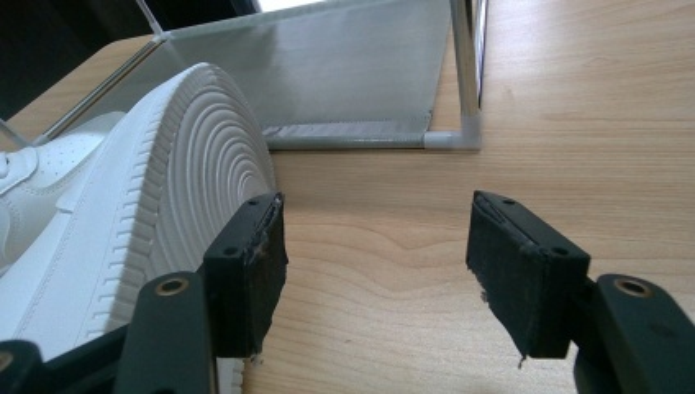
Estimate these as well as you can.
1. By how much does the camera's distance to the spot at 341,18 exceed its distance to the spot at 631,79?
Roughly 7.1 in
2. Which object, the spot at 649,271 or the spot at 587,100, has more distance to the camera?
The spot at 587,100
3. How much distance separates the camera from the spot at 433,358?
Roughly 6.1 in
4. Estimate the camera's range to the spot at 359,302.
Roughly 7.1 in
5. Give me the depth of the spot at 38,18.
Roughly 44.7 in
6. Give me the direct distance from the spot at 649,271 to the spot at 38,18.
Roughly 63.2 in
